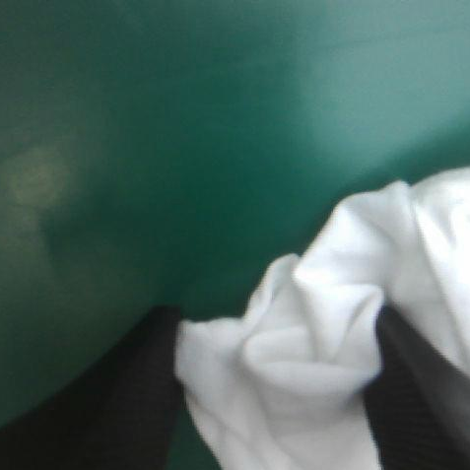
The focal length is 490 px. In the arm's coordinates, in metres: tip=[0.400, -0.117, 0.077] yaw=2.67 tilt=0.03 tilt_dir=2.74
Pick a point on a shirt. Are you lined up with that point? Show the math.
Shirt: pixel (300, 344)
Spot straight below the gripper: (277, 340)
Gap right in the image ≈ 0.005 m
Gap up in the image ≈ 0.001 m
Image right, in the arm's axes = (cos(yaw), sin(yaw)) = (cos(2.67), sin(2.67)) = (-0.891, 0.454)
Image up, in the arm's axes = (-sin(yaw), cos(yaw)) = (-0.454, -0.891)
Move = gap right * image right + gap up * image up = 0.005 * (-0.891, 0.454) + 0.001 * (-0.454, -0.891) = (-0.005, 0.001) m
Goal = tip + move = (0.400, -0.117) + (-0.005, 0.001) = (0.395, -0.116) m
Length of the move = sqrt((-0.005)^2 + 0.001^2) = 0.005 m
Lined up (within 0.02 m)? 0.005 < 0.02, so yes
